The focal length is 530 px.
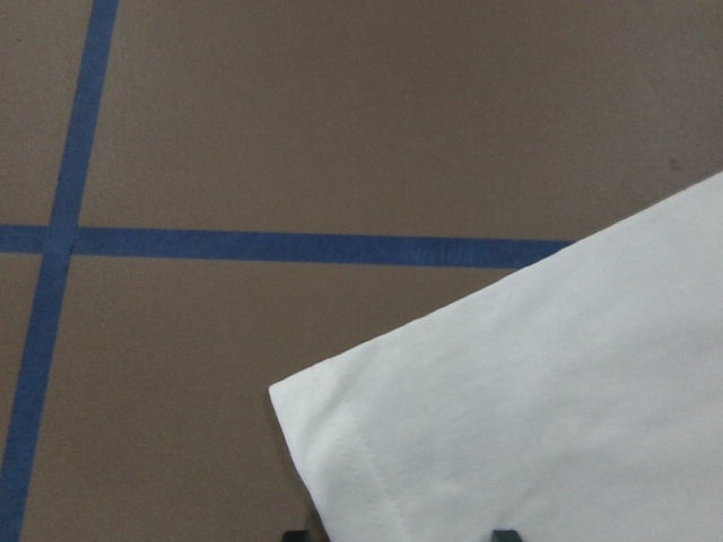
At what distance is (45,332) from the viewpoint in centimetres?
17.2

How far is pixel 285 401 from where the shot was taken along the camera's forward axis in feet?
0.532

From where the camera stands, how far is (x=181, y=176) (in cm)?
18.3

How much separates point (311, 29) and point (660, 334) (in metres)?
0.159

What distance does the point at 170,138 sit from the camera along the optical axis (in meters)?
0.187

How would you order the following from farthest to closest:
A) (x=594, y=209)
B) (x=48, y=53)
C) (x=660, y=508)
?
(x=48, y=53) > (x=594, y=209) > (x=660, y=508)

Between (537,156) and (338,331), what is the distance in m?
0.089

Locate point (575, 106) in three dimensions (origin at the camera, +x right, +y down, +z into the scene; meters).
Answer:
(0.074, -0.058, 0.182)

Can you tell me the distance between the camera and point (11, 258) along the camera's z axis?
17.9 centimetres

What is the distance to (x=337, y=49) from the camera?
0.630 feet

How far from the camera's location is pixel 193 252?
0.176m

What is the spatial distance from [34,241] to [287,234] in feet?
0.287

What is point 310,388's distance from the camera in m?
0.163

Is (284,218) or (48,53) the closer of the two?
(284,218)

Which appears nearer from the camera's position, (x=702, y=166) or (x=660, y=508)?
(x=660, y=508)

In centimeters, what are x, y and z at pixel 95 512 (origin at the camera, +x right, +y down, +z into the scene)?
(-8.0, 7.2, 15.7)

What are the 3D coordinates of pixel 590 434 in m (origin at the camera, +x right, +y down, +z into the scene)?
(0.067, 0.047, 0.155)

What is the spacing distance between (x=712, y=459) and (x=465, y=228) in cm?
9.8

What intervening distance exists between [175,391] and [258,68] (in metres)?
0.117

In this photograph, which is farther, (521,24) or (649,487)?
(521,24)

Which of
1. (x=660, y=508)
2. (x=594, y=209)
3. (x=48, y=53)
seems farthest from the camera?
(x=48, y=53)

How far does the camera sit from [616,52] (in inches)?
7.32

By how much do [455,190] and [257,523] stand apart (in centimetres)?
12.1
